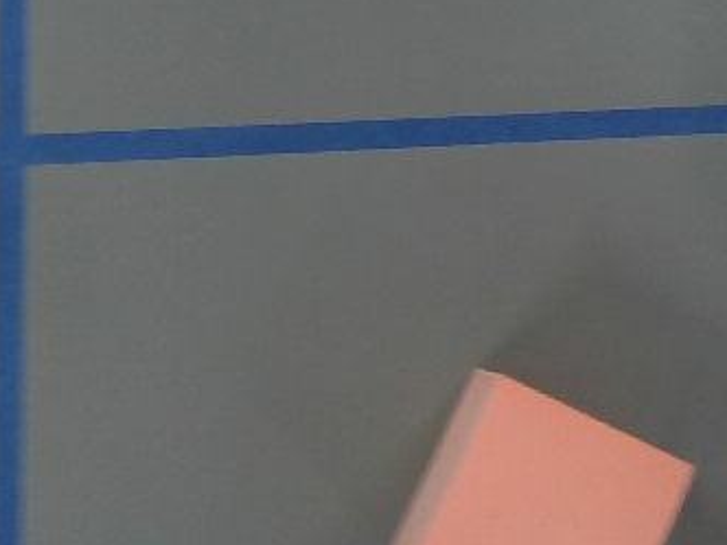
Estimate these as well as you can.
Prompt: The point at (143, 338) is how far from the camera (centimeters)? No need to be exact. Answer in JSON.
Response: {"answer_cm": 34}

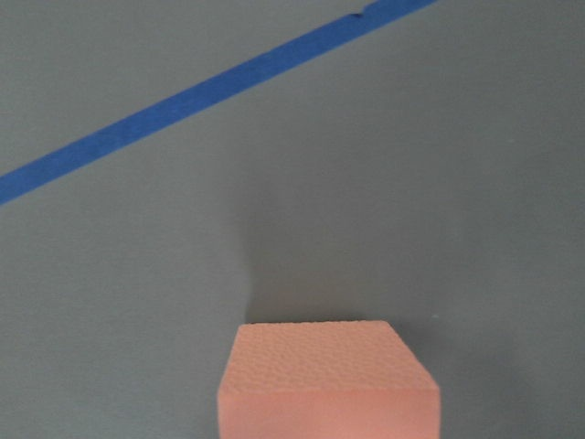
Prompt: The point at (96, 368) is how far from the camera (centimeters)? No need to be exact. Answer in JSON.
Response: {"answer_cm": 18}

